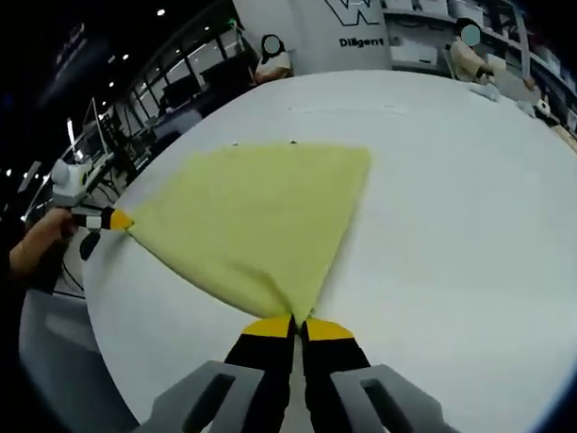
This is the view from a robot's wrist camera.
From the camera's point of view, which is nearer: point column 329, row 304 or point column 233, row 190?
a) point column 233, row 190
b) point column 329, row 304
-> b
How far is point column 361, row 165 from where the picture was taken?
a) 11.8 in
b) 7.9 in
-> b
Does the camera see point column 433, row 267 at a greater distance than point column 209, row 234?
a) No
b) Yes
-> a
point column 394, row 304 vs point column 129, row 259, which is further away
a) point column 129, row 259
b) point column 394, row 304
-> a
